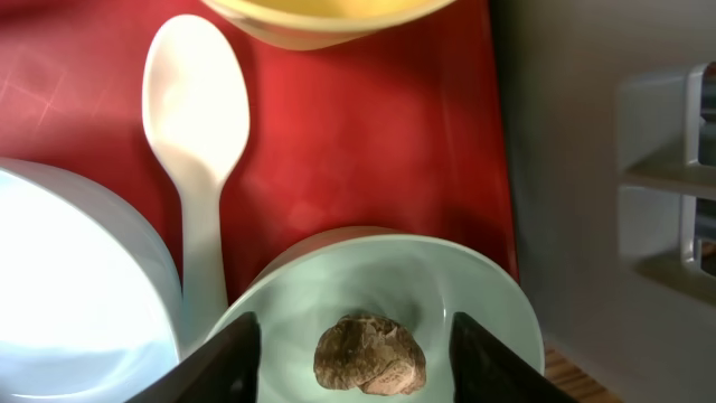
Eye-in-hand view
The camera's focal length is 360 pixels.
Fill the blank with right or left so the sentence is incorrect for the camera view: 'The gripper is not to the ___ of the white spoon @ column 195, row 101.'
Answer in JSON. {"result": "right"}
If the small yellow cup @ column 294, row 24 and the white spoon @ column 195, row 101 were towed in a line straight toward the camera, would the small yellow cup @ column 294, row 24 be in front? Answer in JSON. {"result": "yes"}
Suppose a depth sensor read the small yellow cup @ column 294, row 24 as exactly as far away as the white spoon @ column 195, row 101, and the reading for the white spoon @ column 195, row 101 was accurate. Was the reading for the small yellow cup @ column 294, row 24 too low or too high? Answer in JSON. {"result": "too high"}
